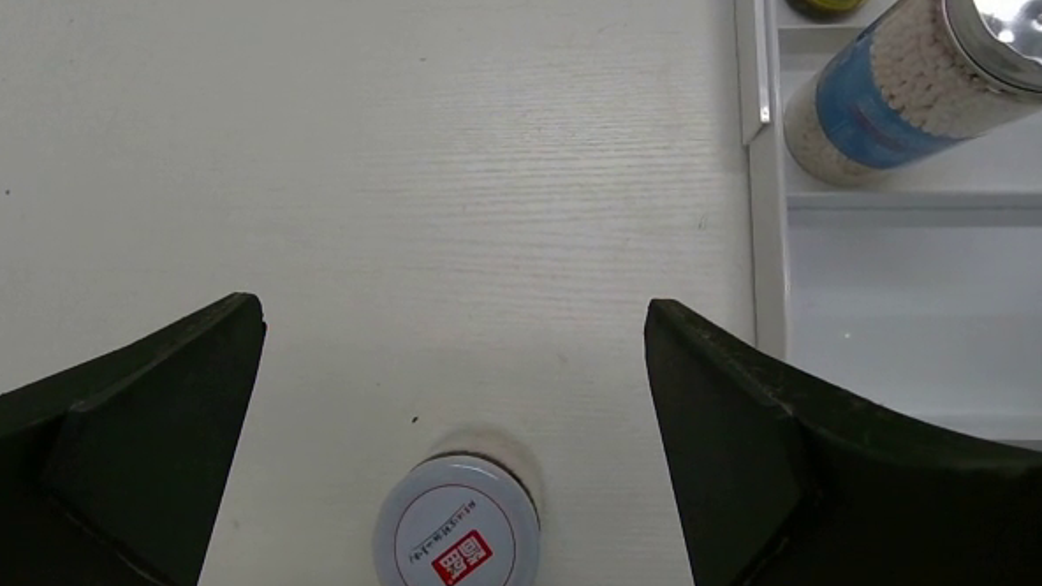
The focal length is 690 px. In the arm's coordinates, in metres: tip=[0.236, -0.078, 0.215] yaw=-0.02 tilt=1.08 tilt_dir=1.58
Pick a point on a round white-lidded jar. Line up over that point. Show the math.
Round white-lidded jar: pixel (458, 523)
Spot straight below the gripper: (488, 345)
Error right in the image ≈ -0.008 m
Error up in the image ≈ -0.067 m
Image right, in the arm's axes = (cos(yaw), sin(yaw)) = (cos(-0.02), sin(-0.02)) = (1.000, -0.020)
Image up, in the arm's axes = (-sin(yaw), cos(yaw)) = (0.020, 1.000)
Move = error right × image right + error up × image up = -0.008 × (1.000, -0.020) + (-0.067) × (0.020, 1.000) = (-0.009, -0.067) m
New position = tip + move = (0.236, -0.078) + (-0.009, -0.067) = (0.227, -0.145) m
Distance to move = √((-0.009)² + (-0.067)²) = 0.068 m
Lined up to begin with (within 0.02 m)? 0.068 ≥ 0.02, so no
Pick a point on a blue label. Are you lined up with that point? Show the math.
Blue label: pixel (861, 124)
Spot straight below the gripper: (488, 345)
Error right in the image ≈ 0.152 m
Error up in the image ≈ 0.084 m
Image right, in the arm's axes = (cos(yaw), sin(yaw)) = (cos(-0.02), sin(-0.02)) = (1.000, -0.020)
Image up, in the arm's axes = (-sin(yaw), cos(yaw)) = (0.020, 1.000)
Move = error right × image right + error up × image up = 0.152 × (1.000, -0.020) + 0.084 × (0.020, 1.000) = (0.154, 0.081) m
New position = tip + move = (0.236, -0.078) + (0.154, 0.081) = (0.390, 0.003) m
Distance to move = √(0.154² + 0.081²) = 0.174 m
Lined up (within 0.02 m)? 0.174 ≥ 0.02, so no
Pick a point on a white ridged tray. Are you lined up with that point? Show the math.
White ridged tray: pixel (903, 291)
Spot straight below the gripper: (488, 345)
Error right in the image ≈ 0.202 m
Error up in the image ≈ 0.025 m
Image right, in the arm's axes = (cos(yaw), sin(yaw)) = (cos(-0.02), sin(-0.02)) = (1.000, -0.020)
Image up, in the arm's axes = (-sin(yaw), cos(yaw)) = (0.020, 1.000)
Move = error right × image right + error up × image up = 0.202 × (1.000, -0.020) + 0.025 × (0.020, 1.000) = (0.203, 0.021) m
New position = tip + move = (0.236, -0.078) + (0.203, 0.021) = (0.439, -0.057) m
Distance to move = √(0.203² + 0.021²) = 0.204 m
Lined up (within 0.02 m)? 0.204 ≥ 0.02, so no
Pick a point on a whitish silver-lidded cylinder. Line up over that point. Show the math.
Whitish silver-lidded cylinder: pixel (951, 65)
Spot straight below the gripper: (488, 345)
Error right in the image ≈ 0.151 m
Error up in the image ≈ 0.082 m
Image right, in the arm's axes = (cos(yaw), sin(yaw)) = (cos(-0.02), sin(-0.02)) = (1.000, -0.020)
Image up, in the arm's axes = (-sin(yaw), cos(yaw)) = (0.020, 1.000)
Move = error right × image right + error up × image up = 0.151 × (1.000, -0.020) + 0.082 × (0.020, 1.000) = (0.153, 0.079) m
New position = tip + move = (0.236, -0.078) + (0.153, 0.079) = (0.389, 0.001) m
Distance to move = √(0.153² + 0.079²) = 0.172 m
Lined up to begin with (within 0.02 m)? 0.172 ≥ 0.02, so no
